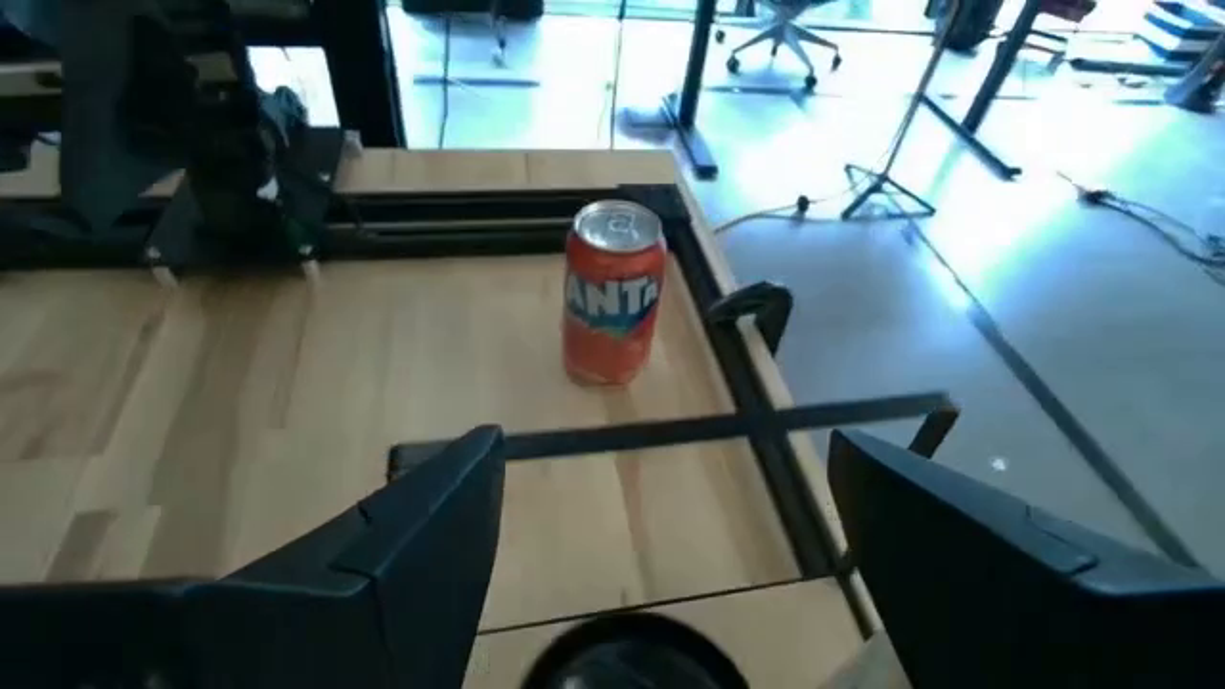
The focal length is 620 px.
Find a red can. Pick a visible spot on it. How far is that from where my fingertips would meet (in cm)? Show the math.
Where the fingertips would meet: pixel (683, 453), depth ≈ 10.9 cm
Red can: pixel (615, 242), depth ≈ 37.7 cm
Forward = object depth - fingertip depth = 37.7 - 10.9 = 26.8 cm
Right of the fingertips ≈ -1.5 cm
Down from the fingertips ≈ -8.2 cm
Distance = √(forward² + right² + down²) = √(26.8² + (-1.5)² + (-8.2)²) = 28.1 cm
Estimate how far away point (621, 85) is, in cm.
284.8
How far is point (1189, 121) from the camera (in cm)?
332.2
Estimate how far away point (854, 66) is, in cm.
339.7
